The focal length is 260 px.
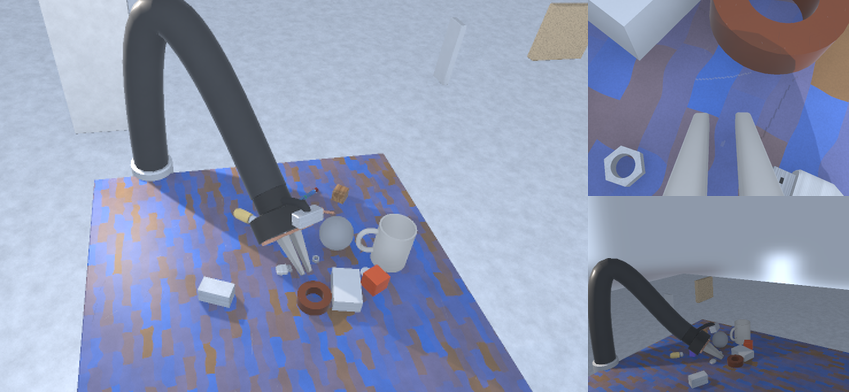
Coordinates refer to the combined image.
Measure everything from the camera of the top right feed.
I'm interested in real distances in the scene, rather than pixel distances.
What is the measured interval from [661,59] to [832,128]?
0.081 m

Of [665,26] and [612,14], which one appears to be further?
[665,26]

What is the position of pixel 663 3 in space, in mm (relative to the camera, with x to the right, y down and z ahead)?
(-21, -37, 103)

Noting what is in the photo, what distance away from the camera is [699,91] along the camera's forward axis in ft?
0.375

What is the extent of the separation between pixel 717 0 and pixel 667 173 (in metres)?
0.072

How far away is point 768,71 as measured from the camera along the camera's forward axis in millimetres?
117

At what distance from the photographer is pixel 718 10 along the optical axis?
10.6 centimetres

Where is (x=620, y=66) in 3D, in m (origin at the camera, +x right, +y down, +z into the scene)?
(-0.043, -0.014, 0.115)

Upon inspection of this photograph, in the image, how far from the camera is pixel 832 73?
12.2 cm

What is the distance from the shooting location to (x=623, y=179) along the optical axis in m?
0.094

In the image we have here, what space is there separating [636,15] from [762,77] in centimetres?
5.8

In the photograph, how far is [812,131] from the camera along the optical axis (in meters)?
0.113

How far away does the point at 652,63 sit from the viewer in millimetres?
117

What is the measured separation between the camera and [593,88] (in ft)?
0.365

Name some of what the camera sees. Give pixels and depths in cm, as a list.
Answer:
- nut (613, 162): 9.8 cm
